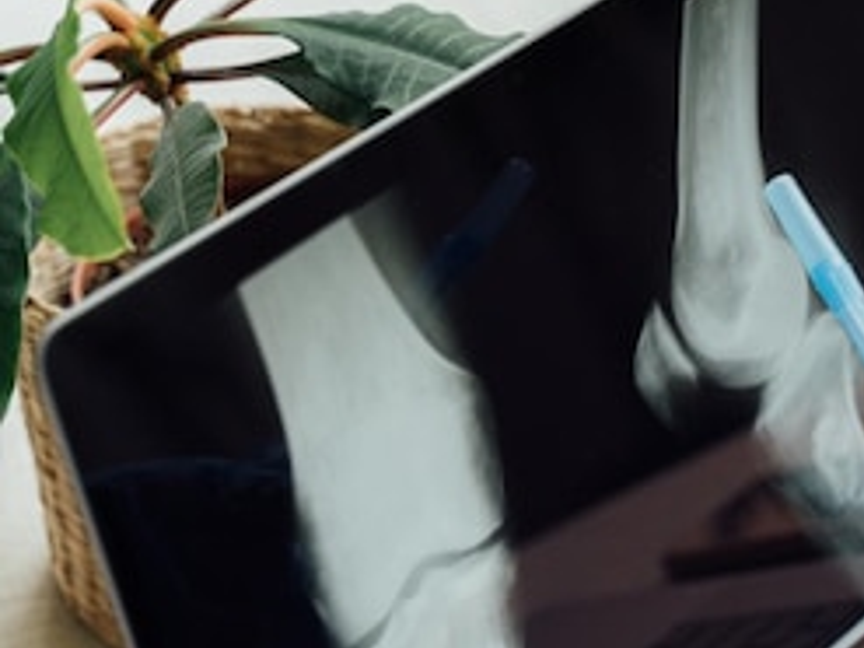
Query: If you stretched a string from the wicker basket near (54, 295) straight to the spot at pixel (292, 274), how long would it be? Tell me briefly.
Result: Approximately 20.3 cm.
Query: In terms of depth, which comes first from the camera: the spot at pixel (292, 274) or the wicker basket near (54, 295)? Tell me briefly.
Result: The spot at pixel (292, 274), it seems.
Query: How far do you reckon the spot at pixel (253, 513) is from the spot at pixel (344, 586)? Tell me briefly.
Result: Around 3.7 cm, point to point.
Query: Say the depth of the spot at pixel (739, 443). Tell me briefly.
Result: That's 121.5 cm.
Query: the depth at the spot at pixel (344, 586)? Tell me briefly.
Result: Estimated at 109.2 cm.
